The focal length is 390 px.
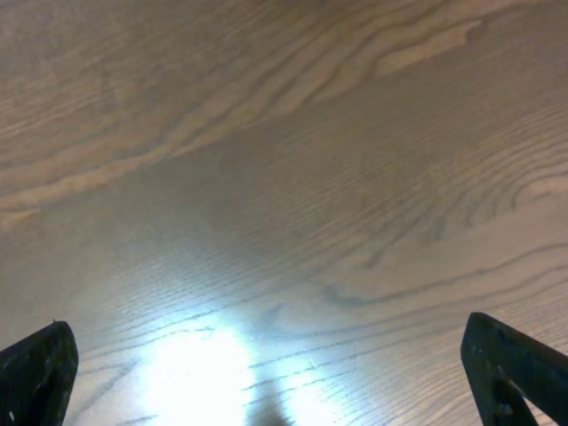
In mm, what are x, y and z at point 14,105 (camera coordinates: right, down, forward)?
(-266, -106, 360)

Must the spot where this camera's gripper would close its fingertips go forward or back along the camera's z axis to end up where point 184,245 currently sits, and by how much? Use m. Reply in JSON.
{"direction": "forward", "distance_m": 0.291}

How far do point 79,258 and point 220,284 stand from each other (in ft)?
0.476

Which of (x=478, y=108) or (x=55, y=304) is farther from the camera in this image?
(x=478, y=108)

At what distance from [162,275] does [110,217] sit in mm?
79

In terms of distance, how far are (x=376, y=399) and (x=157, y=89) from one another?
397mm

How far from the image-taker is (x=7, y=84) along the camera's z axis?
358mm

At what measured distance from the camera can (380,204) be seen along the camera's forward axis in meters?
0.403

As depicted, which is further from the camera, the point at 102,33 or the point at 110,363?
the point at 110,363

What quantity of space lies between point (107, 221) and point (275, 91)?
0.702 ft

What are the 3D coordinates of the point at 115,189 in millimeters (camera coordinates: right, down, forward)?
(-170, -23, 376)

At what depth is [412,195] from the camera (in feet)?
1.332

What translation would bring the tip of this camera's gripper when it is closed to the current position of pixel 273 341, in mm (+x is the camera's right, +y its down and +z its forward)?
(-5, 100, 308)

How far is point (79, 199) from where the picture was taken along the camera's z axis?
0.373 metres

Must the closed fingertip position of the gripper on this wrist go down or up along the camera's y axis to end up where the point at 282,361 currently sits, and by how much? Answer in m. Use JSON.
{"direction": "down", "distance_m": 0.122}

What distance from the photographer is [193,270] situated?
0.389 metres

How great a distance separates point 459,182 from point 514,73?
0.126 metres

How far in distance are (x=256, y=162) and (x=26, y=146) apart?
22.9 cm

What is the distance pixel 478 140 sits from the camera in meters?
0.410

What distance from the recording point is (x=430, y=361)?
16.59 inches

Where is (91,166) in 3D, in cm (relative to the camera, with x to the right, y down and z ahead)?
(-19.2, -4.7, 37.2)

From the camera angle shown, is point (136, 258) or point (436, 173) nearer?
point (136, 258)

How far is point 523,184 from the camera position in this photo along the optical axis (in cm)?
41.8

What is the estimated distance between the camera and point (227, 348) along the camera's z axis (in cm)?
39.8

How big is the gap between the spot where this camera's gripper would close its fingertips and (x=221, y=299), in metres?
0.310
